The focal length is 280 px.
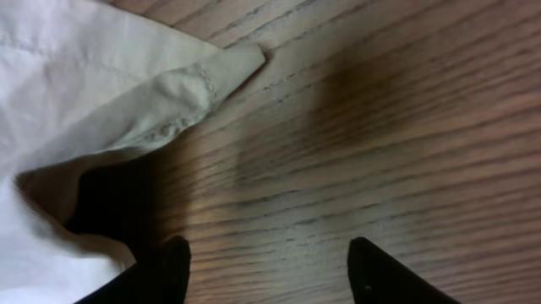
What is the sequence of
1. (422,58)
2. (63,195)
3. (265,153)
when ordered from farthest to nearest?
(63,195)
(265,153)
(422,58)

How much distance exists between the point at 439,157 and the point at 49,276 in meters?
0.233

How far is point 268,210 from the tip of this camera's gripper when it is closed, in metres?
0.048

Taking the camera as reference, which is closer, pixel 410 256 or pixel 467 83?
pixel 467 83

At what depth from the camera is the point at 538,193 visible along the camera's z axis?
0.120 m

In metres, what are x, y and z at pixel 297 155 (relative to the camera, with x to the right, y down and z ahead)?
(0.014, 0.002, 0.130)

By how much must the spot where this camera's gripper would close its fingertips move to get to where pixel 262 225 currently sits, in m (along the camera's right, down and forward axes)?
(-0.003, 0.005, 0.051)

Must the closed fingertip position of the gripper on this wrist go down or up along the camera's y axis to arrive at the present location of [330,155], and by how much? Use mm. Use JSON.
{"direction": "up", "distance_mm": 33}

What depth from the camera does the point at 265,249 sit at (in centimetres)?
15.1

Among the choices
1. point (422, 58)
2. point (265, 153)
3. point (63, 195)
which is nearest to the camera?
point (422, 58)

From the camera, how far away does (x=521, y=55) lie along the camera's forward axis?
0.104m

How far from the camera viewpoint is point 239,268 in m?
0.158

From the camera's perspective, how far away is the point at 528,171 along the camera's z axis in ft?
0.385

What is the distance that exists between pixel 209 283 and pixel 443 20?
177mm

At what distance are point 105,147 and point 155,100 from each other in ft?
0.129

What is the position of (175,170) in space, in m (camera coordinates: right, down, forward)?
(-0.048, 0.010, 0.143)

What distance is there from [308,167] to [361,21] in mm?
66

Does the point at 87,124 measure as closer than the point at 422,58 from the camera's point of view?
No

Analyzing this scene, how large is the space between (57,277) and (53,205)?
2.05 inches

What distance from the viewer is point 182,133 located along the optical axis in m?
0.135

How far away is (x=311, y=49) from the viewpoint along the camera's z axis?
0.114m

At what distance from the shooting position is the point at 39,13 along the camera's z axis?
0.124 m

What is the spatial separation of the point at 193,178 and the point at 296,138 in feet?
0.190

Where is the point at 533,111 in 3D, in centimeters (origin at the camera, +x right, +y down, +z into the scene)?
(10.7, -1.6, 11.0)

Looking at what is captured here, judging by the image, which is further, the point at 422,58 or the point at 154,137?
the point at 154,137

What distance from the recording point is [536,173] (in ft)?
0.385

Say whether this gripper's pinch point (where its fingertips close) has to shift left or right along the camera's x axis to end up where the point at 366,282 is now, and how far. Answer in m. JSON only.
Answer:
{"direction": "right", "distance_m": 0.029}
